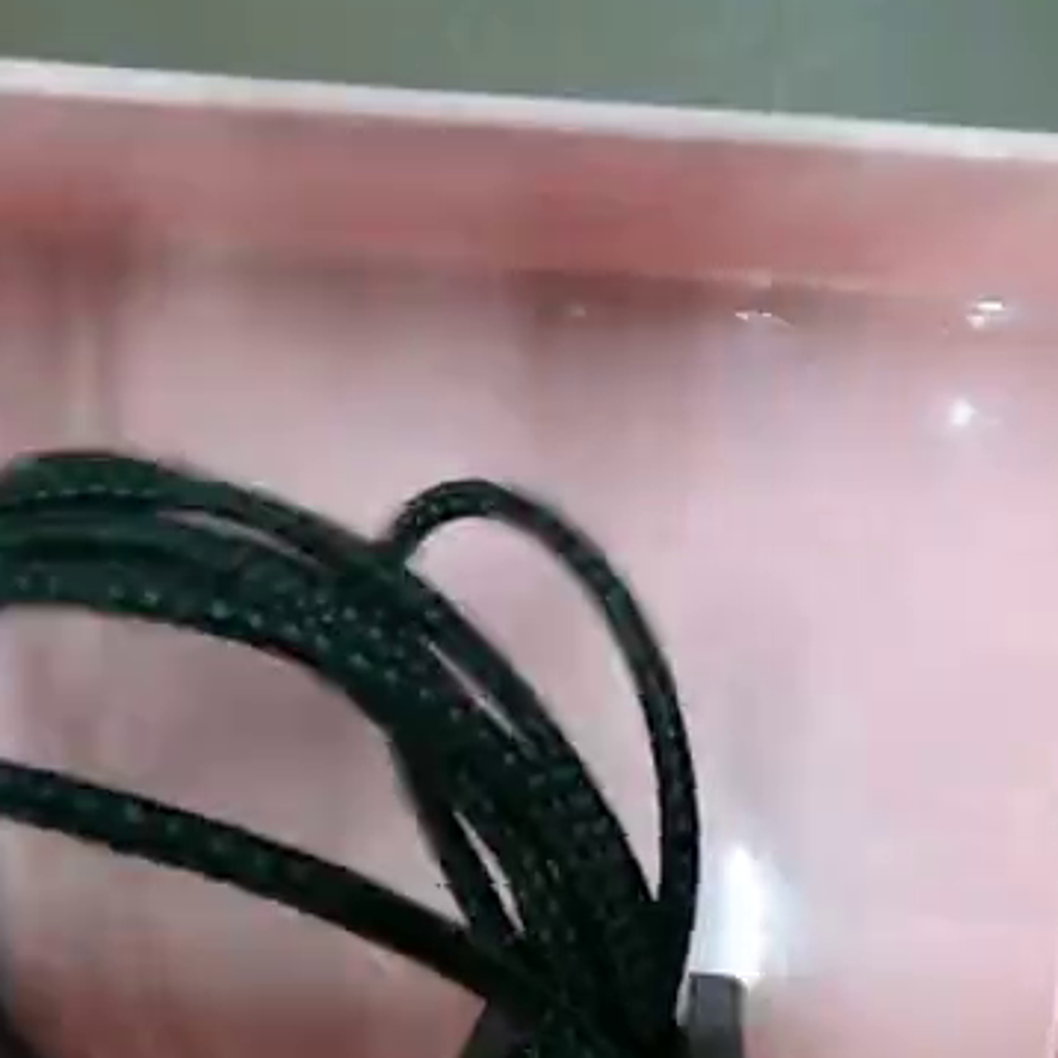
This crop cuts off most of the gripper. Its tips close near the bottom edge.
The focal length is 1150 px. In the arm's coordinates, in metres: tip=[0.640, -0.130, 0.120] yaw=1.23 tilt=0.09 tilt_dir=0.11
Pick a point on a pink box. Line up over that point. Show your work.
Pink box: at (1035, 477)
Spot straight below the gripper: (621, 1035)
Gap right in the picture ≈ 0.090 m
Gap up in the picture ≈ 0.070 m
Picture right, in the arm's axes = (cos(yaw), sin(yaw)) = (cos(1.23), sin(1.23)) = (0.334, 0.942)
Picture up, in the arm's axes = (-sin(yaw), cos(yaw)) = (-0.942, 0.334)
Move = gap right × picture right + gap up × picture up = 0.090 × (0.334, 0.942) + 0.070 × (-0.942, 0.334) = (-0.036, 0.108) m
New position = tip + move = (0.640, -0.130) + (-0.036, 0.108) = (0.604, -0.022) m
Distance to move = √((-0.036)² + 0.108²) = 0.114 m
Lined up before the move (within 0.02 m)? 0.114 ≥ 0.02, so no
